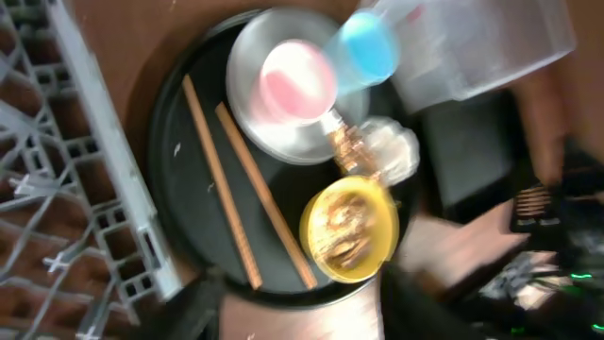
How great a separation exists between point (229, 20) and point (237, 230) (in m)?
0.233

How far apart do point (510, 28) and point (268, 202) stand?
576 mm

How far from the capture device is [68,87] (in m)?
0.268

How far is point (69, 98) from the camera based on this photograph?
0.271 m

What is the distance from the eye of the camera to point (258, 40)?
351 mm

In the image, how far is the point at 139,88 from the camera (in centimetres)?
30.8

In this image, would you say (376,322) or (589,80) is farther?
(589,80)

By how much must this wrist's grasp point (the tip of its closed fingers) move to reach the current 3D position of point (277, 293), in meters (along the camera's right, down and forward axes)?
(-0.028, 0.108, 0.258)

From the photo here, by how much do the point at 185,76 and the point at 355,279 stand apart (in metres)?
0.291

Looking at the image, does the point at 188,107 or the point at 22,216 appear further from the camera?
the point at 188,107

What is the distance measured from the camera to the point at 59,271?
0.267 meters

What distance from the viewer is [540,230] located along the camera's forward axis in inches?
12.00

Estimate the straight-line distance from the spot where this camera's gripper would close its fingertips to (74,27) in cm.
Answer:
22.9

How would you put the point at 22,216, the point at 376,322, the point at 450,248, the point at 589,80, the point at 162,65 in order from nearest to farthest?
the point at 22,216, the point at 162,65, the point at 376,322, the point at 450,248, the point at 589,80

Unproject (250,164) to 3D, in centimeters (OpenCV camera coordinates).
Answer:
(-6.0, -0.7, 35.3)

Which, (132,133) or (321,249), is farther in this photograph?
(321,249)

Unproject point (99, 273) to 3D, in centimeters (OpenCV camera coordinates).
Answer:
(-18.4, 9.3, 27.5)

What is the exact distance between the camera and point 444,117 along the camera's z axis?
1.673 feet

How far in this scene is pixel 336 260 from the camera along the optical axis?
0.365 meters

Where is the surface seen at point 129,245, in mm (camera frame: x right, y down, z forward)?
(-162, 70, 285)

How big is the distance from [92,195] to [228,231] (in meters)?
0.133

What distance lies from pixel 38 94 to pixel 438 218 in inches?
19.88

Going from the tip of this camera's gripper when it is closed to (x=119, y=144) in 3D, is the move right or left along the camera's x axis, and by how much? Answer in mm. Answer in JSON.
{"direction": "left", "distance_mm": 127}

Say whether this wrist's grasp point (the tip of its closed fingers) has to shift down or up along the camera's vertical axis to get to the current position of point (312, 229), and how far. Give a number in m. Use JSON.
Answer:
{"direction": "down", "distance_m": 0.035}

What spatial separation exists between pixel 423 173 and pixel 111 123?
40.7 cm

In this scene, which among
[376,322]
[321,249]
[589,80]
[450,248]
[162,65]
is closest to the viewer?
[162,65]

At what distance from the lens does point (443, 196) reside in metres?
0.455
